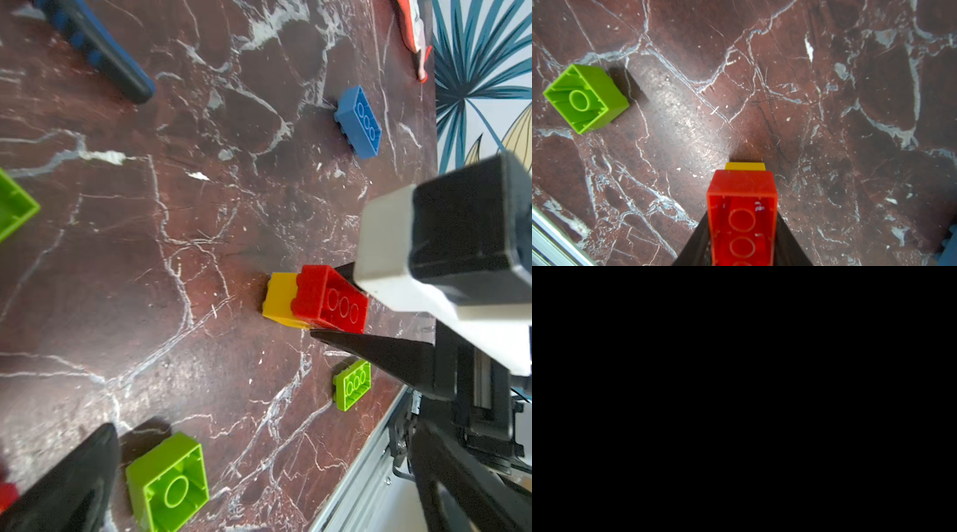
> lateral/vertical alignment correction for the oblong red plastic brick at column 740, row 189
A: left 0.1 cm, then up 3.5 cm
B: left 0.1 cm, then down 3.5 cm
A
